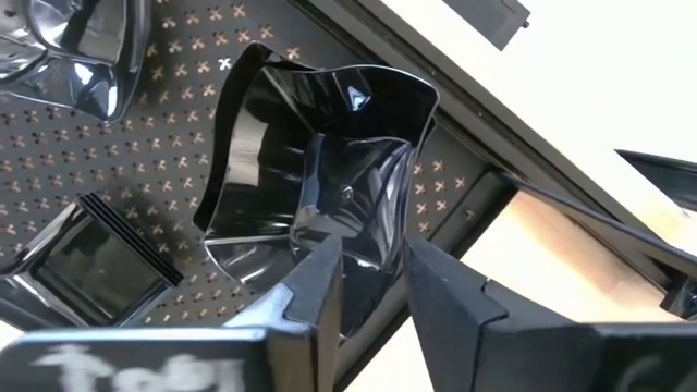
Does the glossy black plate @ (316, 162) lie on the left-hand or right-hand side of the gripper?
left
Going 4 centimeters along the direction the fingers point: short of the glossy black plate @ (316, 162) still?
yes
